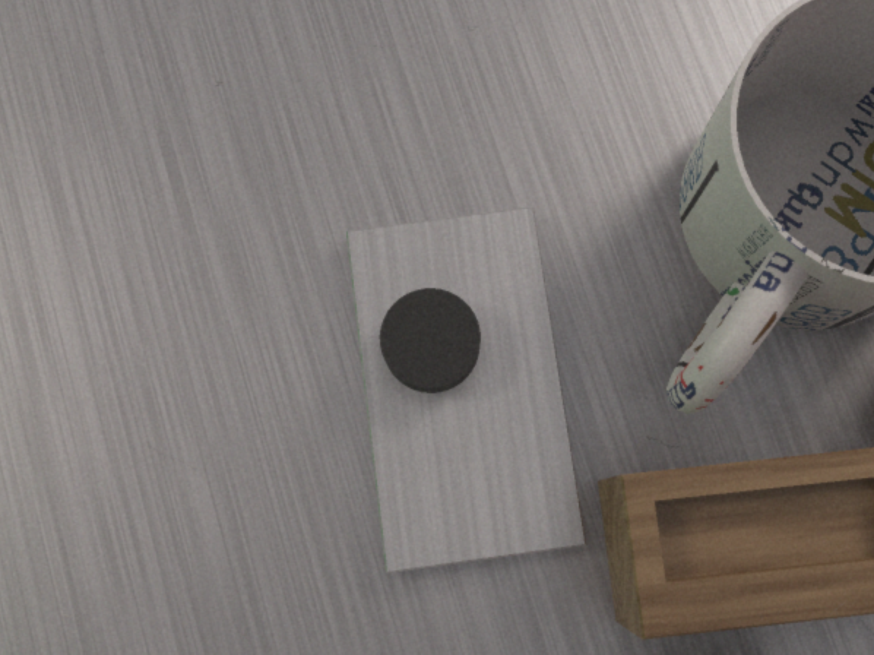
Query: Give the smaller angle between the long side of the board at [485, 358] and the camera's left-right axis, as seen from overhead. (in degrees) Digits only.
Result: 83
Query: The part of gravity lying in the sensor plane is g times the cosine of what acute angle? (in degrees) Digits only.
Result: 80
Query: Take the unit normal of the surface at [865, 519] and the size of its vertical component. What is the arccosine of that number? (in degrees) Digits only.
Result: 0
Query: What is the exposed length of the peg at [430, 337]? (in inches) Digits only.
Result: 0.4
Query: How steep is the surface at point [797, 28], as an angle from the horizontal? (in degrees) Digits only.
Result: 89
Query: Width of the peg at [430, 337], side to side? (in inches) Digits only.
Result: 1.0
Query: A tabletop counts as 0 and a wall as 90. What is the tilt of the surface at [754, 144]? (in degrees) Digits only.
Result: 0
